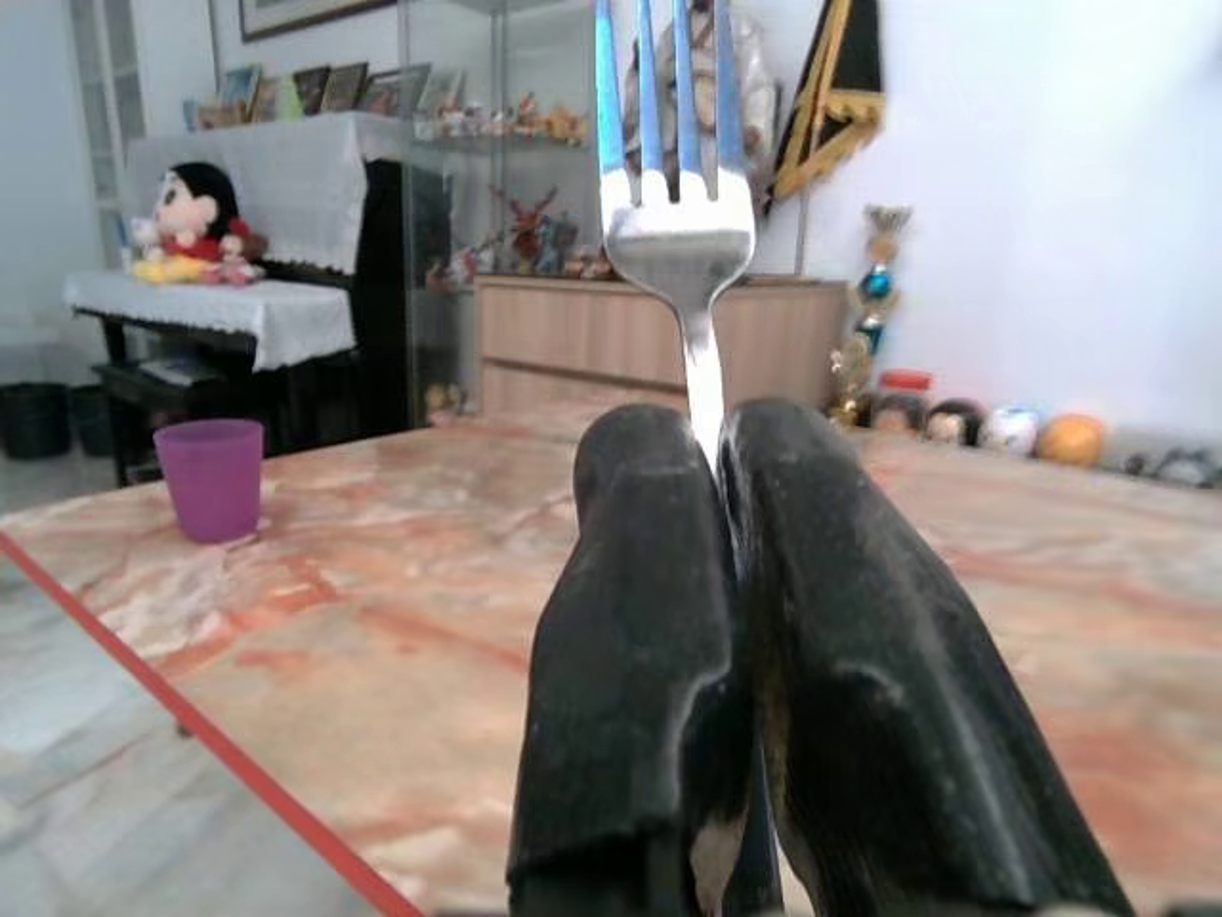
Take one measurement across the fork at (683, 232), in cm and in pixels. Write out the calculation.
True span ≈ 2.3 cm
Endpoints: (605, 238), (753, 227)
Apparent span = √((753 − 605)² + (238 − 227)²) = 148 px
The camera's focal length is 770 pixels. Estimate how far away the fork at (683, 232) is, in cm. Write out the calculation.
Depth = focal length × true span ÷ apparent span = 770 × 2.3 ÷ 148 = 12.0 cm
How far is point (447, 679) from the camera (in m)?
0.422
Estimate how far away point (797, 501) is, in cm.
7.1
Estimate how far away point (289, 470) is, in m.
0.749
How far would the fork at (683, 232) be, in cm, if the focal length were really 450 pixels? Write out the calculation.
Depth = focal length × true span ÷ apparent span = 450 × 2.3 ÷ 148 = 7.0 cm
